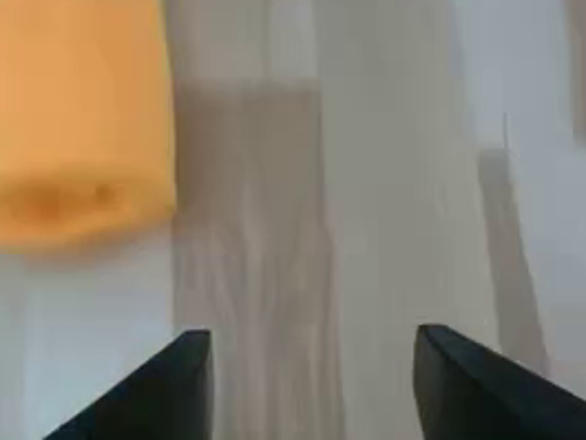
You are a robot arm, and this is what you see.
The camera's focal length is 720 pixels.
[request] Does the camera see the point at (98,23) at a greater distance than the point at (228,69)? Answer yes or no.
[reply] no
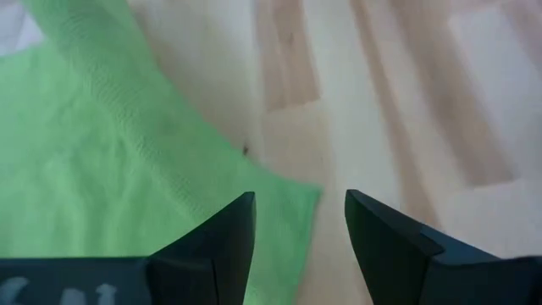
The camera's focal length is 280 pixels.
[request] Does the camera see the point at (244,133) at a greater distance than the point at (45,137)? Answer yes or no.
[reply] no
